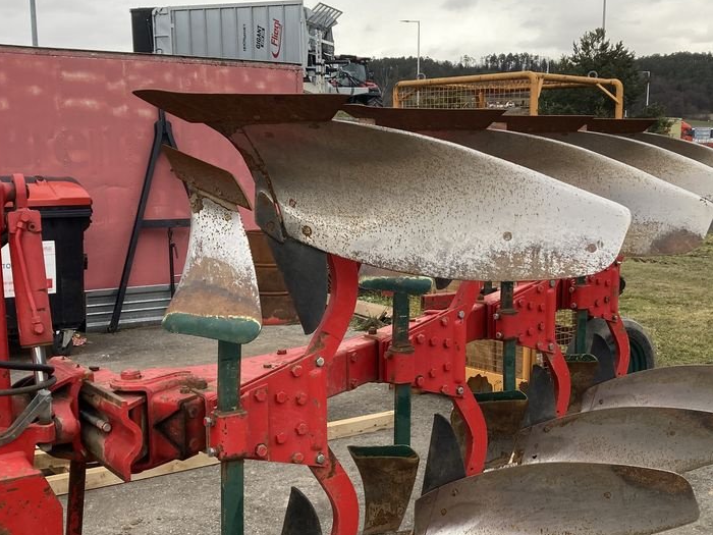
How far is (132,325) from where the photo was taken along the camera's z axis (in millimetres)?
8441

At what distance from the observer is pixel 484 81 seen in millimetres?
7031

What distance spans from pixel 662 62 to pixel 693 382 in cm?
6555

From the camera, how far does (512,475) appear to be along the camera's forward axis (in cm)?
309

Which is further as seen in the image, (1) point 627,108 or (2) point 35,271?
(1) point 627,108

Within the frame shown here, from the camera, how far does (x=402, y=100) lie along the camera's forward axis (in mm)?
7856

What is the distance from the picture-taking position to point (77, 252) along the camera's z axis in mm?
7158

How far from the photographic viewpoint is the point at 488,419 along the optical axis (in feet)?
11.9

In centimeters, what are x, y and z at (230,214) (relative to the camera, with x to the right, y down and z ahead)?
(-31, -13, 221)

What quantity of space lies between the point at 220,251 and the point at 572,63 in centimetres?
2108

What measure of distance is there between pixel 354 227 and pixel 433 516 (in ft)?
4.92

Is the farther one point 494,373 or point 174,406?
point 494,373

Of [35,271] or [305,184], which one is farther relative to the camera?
[35,271]

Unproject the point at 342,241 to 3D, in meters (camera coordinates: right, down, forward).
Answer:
(-0.03, -0.06, 2.05)

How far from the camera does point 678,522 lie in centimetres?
292

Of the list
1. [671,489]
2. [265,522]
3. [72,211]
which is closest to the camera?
[671,489]

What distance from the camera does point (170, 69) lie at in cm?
831

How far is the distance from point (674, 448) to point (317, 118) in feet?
8.09

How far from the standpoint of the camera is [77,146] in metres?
8.02

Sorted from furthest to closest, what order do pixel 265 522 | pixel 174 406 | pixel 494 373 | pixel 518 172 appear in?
pixel 494 373, pixel 265 522, pixel 174 406, pixel 518 172

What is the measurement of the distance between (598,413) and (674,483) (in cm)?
80

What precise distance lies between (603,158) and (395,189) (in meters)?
0.98

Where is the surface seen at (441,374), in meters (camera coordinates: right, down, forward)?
(0.32, 0.40, 3.27)
